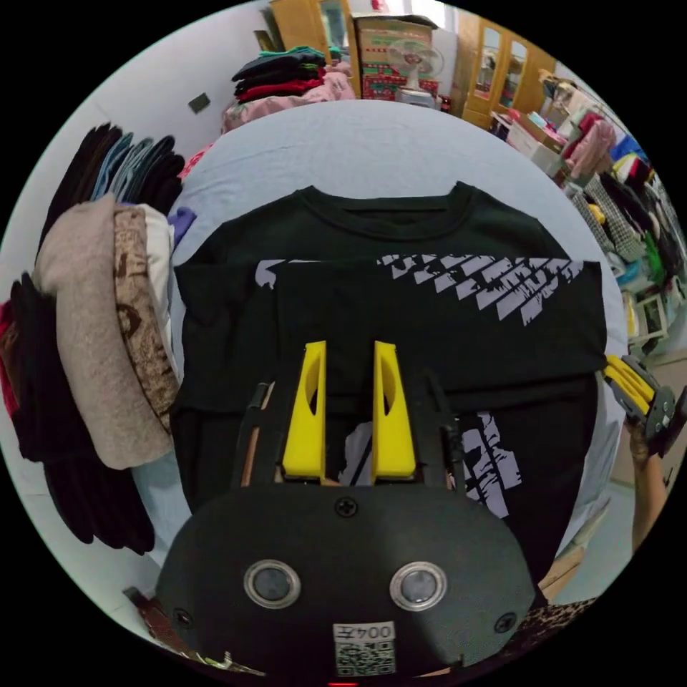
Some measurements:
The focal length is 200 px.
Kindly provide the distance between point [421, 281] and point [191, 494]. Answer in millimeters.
Roughly 373 mm.

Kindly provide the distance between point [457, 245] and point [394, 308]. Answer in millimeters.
Roughly 112 mm.

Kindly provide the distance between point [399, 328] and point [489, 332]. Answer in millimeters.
Roughly 91 mm.

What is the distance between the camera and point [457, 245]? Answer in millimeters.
Depth: 184 mm.

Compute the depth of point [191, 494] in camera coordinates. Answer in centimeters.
About 17.5 cm.

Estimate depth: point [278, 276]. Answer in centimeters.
About 18.7 cm.

